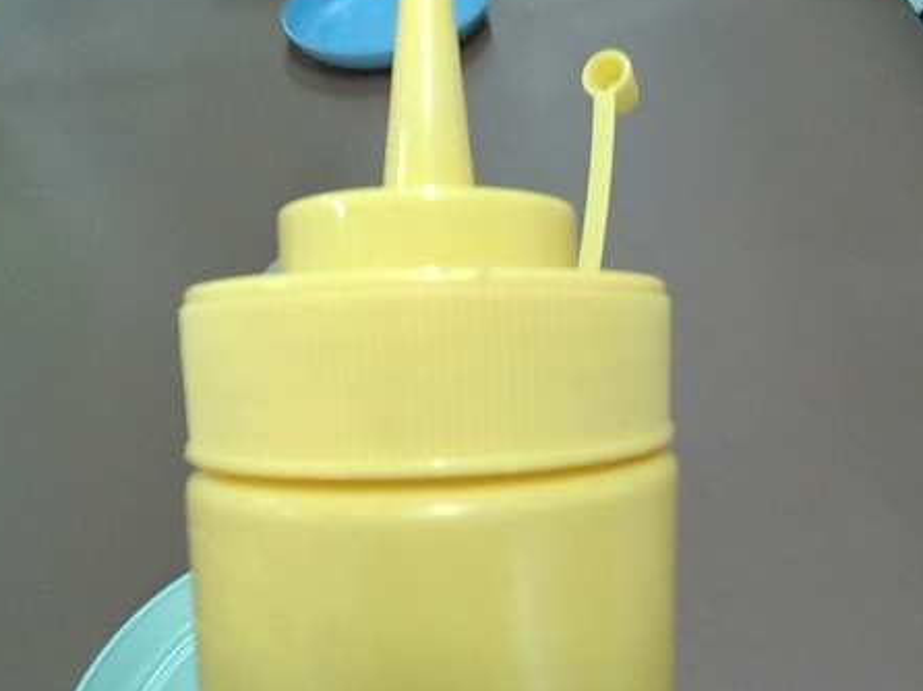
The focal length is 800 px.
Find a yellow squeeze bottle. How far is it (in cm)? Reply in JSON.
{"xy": [435, 478], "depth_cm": 8.0}
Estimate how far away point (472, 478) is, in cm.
8.1
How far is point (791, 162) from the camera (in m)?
0.591
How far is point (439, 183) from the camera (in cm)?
10.2
